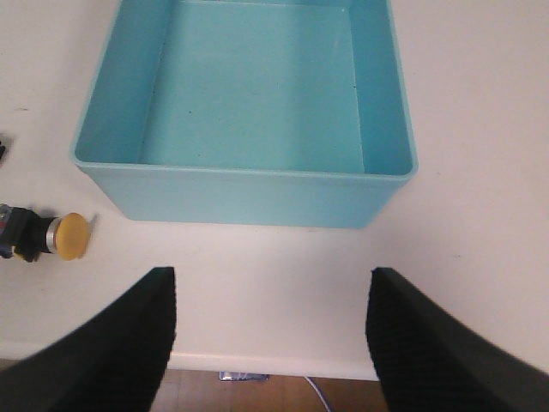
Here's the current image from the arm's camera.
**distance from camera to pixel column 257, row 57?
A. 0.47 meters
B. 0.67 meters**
A

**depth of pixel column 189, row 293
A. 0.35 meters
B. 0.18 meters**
A

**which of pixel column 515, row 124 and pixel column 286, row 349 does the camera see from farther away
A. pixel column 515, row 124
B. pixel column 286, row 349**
A

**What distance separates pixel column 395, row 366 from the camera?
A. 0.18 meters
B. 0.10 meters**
B

